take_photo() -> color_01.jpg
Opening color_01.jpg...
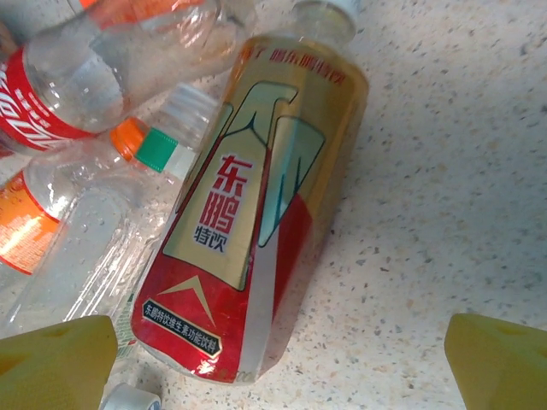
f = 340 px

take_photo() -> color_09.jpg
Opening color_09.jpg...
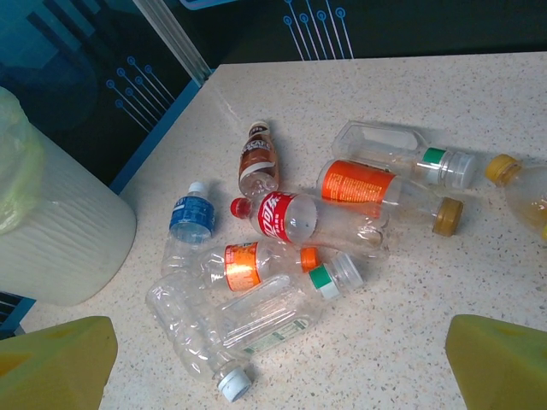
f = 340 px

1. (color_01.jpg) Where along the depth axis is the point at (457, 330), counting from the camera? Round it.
The depth is 9 cm.
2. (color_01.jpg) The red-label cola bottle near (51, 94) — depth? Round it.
18 cm from the camera.
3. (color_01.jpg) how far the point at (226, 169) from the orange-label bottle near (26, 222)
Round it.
14 cm
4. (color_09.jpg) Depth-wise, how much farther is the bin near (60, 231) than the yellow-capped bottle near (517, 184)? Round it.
The bin near (60, 231) sits 16 cm further back.
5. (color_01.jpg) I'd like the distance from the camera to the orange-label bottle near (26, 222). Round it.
Maybe 19 cm.
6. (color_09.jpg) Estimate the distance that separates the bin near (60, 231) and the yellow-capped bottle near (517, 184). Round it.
57 cm or so.
